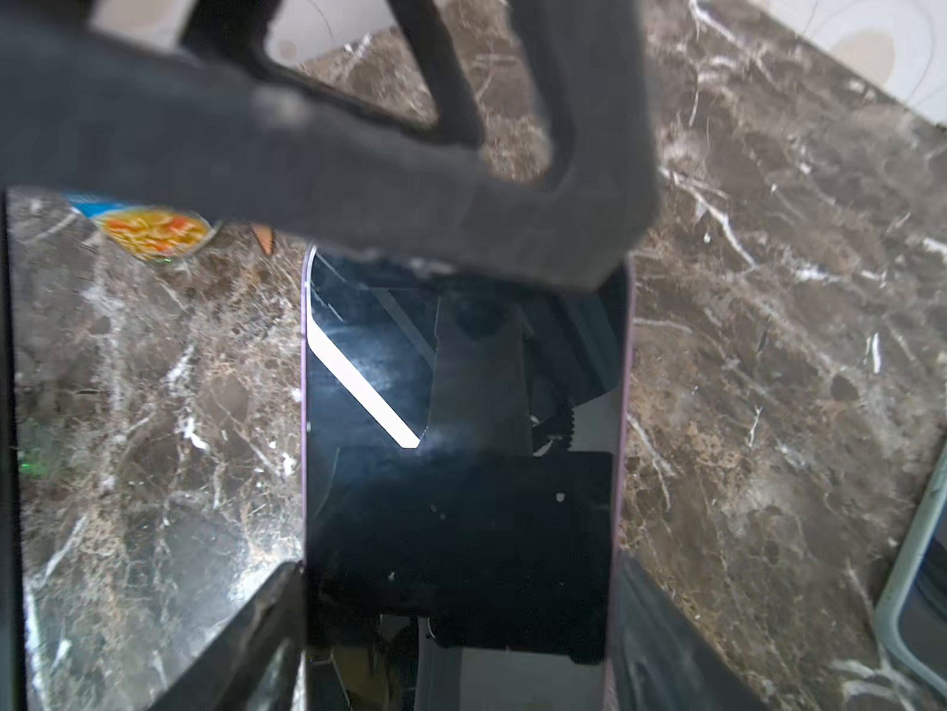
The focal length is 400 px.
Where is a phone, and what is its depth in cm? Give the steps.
Location: (431, 477)
Edge pixels: (303, 479), (618, 496)
Span in pixels = sqrt((618 - 303)^2 + (496 - 479)^2) = 315 px
True span ≈ 6.8 cm
Distance = focal length * true span / span in pixels = 400 * 6.8 / 315 = 8.6 cm
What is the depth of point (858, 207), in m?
0.290
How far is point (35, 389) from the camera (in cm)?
27.7
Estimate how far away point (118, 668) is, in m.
0.209
